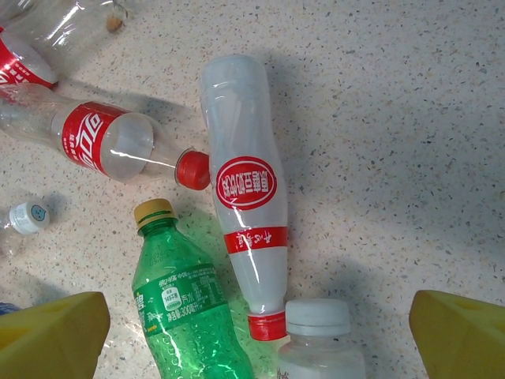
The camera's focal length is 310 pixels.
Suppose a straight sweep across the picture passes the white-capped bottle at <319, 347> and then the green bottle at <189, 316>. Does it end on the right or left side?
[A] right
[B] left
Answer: B
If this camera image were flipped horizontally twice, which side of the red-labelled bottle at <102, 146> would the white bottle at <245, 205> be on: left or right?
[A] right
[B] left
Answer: A
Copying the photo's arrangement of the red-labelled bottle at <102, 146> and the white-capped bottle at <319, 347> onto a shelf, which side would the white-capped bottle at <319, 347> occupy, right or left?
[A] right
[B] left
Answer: A
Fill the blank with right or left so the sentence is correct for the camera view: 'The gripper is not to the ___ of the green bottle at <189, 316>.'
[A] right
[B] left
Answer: B
